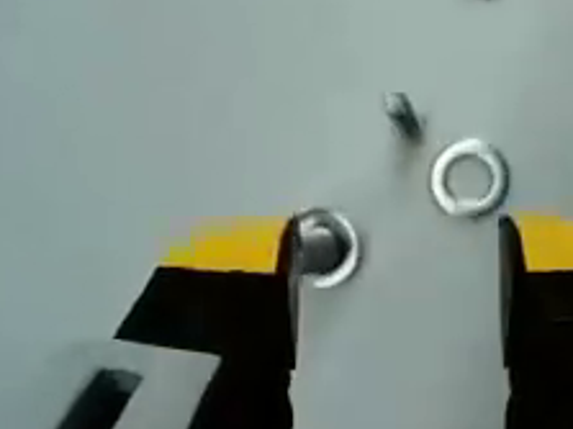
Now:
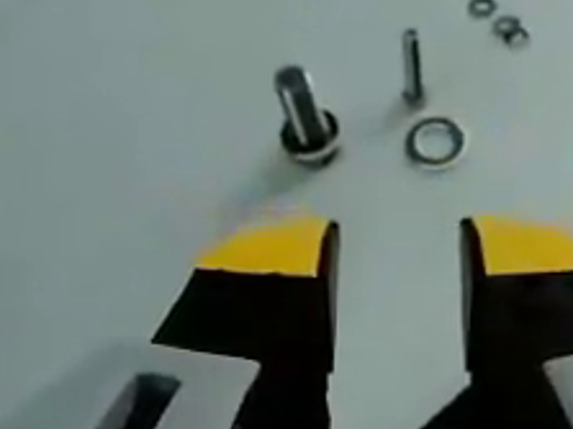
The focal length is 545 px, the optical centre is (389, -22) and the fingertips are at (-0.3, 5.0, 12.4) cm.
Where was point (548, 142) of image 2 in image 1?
out of view
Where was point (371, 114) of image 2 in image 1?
[369, 174]
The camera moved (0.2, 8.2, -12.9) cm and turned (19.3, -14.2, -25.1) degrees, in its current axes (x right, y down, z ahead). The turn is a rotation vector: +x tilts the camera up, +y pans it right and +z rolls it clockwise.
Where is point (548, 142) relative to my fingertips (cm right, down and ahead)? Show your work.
Same point in image 1: out of view, so can't triangulate
Depth ≈ 30.5 cm
Right of the camera ≈ 9.5 cm
Down from the camera ≈ 9.8 cm
From the fingertips = (right, down, depth) - fingertips = (9.5, 9.8, 30.5) - (-0.3, 5.0, 12.4) = (9.8, 4.8, 18.1) cm
Would the fingertips close on that exact spot? no
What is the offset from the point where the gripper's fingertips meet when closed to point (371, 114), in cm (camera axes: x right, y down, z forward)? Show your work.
Same point in image 1: (369, 174)
Lens distortion: small
Corrected for the turn = (369, 174) rotated by (-19.3, 14.2, 25.1) degrees = (367, 412)
Shift in y = 412 - 114 = 298 px
Pixels from centre = 412 - (-22) = 434 px
Depth = (focal length * move down - pixels from centre * move ahead) / shift = (545 * 8.2 - 434 * (-12.9)) / 298 = (4469 - (-5598.6)) / 298 = 10067.6 / 298 = 33.8 cm
Right of the camera ≈ -1.2 cm
Down from the camera ≈ 8.7 cm
From the fingertips = (right, down, depth) - fingertips = (-1.2, 8.7, 33.8) - (-0.3, 5.0, 12.4) = (-0.9, 3.7, 21.4) cm
Would the fingertips close on that exact spot? no
